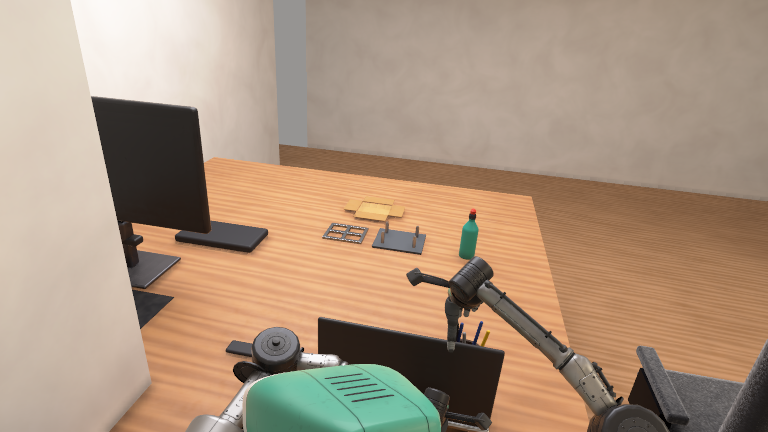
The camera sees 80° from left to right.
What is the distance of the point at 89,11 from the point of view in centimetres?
216.2

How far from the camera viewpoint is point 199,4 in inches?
117.80

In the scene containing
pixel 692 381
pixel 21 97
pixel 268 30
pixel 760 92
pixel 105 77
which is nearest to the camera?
pixel 21 97

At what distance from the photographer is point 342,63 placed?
205.58 inches

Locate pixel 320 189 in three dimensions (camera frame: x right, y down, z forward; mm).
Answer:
(-357, -149, 2562)

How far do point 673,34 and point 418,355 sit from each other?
4861mm

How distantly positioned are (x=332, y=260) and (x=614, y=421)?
53.07 inches

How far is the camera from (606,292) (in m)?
3.129

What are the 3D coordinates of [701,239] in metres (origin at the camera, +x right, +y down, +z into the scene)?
(2.772, 0.205, 3.979)

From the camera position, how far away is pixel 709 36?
4431 mm

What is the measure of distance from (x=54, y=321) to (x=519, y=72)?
4.844 metres

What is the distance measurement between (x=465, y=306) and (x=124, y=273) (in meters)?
0.801

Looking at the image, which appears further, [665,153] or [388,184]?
[665,153]

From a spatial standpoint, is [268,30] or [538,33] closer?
[268,30]

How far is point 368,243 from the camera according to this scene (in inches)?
79.77

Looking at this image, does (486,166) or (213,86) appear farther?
(486,166)

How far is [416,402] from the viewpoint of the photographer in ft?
1.712

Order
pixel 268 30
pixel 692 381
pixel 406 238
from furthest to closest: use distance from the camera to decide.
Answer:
pixel 268 30 → pixel 406 238 → pixel 692 381

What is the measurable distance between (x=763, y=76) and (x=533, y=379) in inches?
193.37

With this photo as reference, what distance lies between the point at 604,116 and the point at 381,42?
2.552 metres

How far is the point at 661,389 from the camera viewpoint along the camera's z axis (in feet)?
4.660

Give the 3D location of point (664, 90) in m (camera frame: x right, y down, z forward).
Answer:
(2.891, -1.293, 4.697)

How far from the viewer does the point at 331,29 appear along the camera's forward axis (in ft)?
16.706
